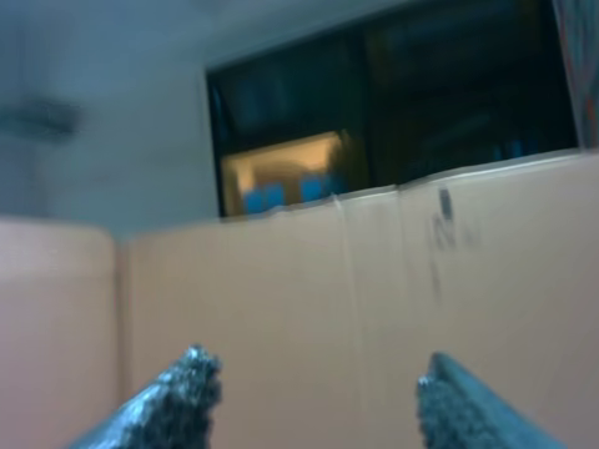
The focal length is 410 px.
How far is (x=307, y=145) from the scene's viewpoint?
10.048 feet

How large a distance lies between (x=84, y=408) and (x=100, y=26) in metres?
3.39

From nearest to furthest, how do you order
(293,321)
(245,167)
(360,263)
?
(360,263) < (293,321) < (245,167)

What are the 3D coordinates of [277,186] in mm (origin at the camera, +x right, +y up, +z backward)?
(-163, 294, -3150)

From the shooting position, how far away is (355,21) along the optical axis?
2.94 metres

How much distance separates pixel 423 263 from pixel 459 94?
2.15 metres

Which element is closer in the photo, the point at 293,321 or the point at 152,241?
the point at 293,321

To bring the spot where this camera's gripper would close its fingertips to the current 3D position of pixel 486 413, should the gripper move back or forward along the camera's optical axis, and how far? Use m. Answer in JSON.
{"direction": "back", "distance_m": 0.031}

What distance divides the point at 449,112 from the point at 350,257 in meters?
2.10

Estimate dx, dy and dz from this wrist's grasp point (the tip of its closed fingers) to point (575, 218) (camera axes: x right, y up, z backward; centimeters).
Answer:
(52.8, 4.5, -65.0)

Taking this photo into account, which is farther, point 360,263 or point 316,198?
point 316,198

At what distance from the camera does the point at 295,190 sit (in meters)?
3.09

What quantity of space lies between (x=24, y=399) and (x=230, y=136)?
261.4cm

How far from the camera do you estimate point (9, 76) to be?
3.75 m

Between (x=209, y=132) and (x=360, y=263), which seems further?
(x=209, y=132)

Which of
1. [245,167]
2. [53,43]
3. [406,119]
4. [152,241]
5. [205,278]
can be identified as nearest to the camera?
[205,278]

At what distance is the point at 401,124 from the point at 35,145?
3473mm

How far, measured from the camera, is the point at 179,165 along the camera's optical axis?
11.151 feet

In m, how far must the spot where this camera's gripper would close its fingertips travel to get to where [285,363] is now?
0.94

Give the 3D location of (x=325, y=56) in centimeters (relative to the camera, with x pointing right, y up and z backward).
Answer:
(19.6, 126.1, -302.2)

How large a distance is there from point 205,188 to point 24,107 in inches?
76.49

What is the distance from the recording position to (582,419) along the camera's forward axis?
0.72 meters

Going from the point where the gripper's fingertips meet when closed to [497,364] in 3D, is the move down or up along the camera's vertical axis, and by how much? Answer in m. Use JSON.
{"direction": "down", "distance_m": 0.248}

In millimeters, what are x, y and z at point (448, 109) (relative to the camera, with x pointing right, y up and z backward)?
(1002, 774, -2648)

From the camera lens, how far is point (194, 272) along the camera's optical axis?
3.692 ft

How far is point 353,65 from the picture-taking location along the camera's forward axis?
293.1 cm

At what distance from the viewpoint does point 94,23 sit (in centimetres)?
349.7
